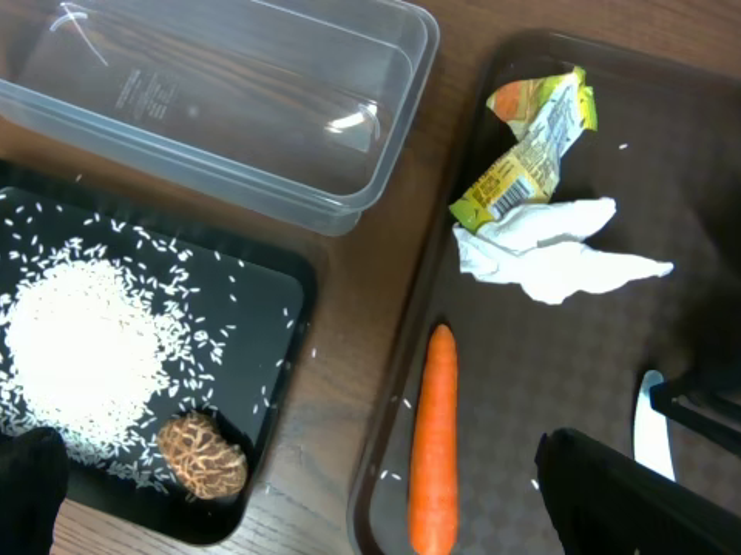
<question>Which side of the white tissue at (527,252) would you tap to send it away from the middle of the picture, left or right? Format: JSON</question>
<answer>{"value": "left"}</answer>
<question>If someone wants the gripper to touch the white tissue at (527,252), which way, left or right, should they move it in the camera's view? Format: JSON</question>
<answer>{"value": "right"}</answer>
